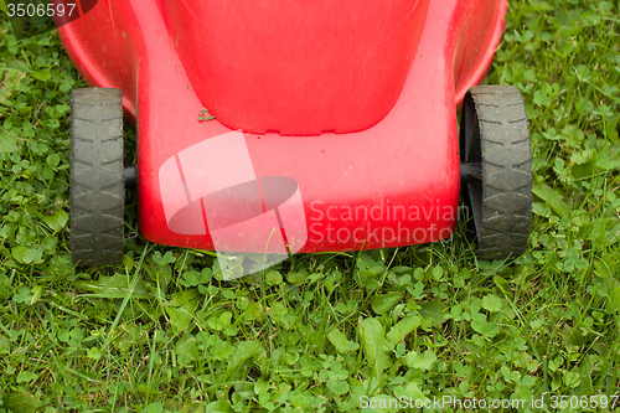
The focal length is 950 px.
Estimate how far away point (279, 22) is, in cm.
76.7
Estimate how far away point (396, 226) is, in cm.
80.3
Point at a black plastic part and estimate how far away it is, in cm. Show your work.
Location: (97, 176)
Edges: (96, 88), (97, 264)
Apparent size = sqrt((97 - 96)**2 + (264 - 88)**2) = 176 px
Actual size ~ 14.5 cm
Depth = focal length * actual size / apparent size = 950 * 14.5 / 176 = 78.3 cm
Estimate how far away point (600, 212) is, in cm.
92.5
